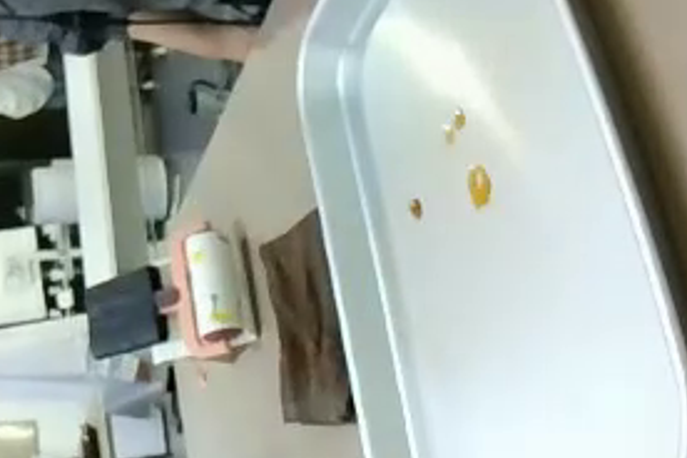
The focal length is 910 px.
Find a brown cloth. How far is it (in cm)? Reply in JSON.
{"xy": [314, 384], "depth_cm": 69.8}
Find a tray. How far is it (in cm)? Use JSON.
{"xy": [514, 334], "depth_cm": 43.3}
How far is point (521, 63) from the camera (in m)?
0.408
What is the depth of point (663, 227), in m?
0.320
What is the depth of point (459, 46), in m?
0.464
